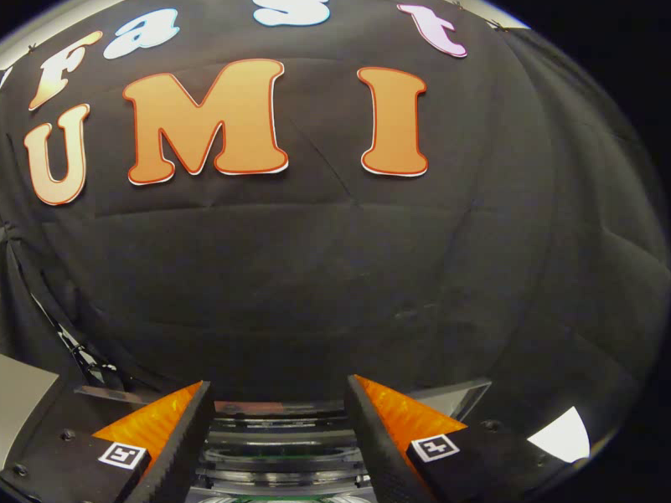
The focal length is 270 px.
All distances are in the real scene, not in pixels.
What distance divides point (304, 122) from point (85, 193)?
627 millimetres

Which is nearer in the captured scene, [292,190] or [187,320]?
[292,190]

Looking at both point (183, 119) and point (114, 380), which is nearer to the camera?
point (183, 119)

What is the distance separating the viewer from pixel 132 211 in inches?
21.99

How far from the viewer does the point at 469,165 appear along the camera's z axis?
25.12 inches

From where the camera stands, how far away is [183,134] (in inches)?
19.99

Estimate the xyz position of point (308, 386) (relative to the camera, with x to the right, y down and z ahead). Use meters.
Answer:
(-0.076, 0.550, 0.869)

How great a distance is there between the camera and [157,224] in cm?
58.6

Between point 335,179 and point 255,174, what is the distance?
18.2cm

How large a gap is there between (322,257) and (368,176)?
0.25m

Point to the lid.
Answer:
[279, 413]

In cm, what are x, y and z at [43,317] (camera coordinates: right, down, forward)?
(-116.2, 27.7, 59.2)

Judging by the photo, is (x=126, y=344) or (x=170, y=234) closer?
(x=170, y=234)

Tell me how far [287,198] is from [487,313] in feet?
2.46

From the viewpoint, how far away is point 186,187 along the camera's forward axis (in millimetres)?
562

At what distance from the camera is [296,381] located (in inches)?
33.53

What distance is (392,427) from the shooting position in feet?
0.29

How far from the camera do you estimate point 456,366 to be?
898mm

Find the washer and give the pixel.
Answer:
[279,459]
